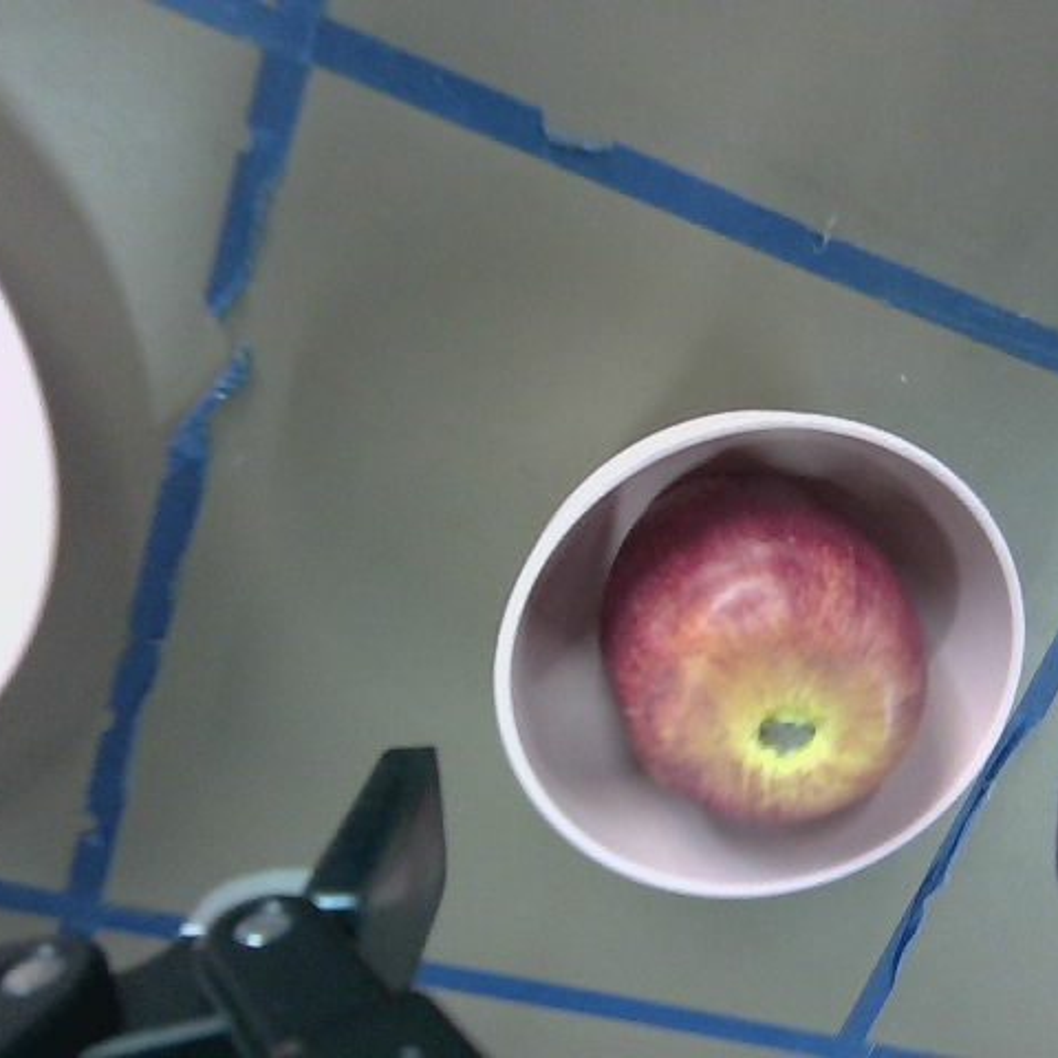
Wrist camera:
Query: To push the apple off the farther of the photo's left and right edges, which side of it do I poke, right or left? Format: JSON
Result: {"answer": "right"}
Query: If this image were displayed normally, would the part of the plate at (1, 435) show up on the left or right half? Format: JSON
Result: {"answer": "left"}
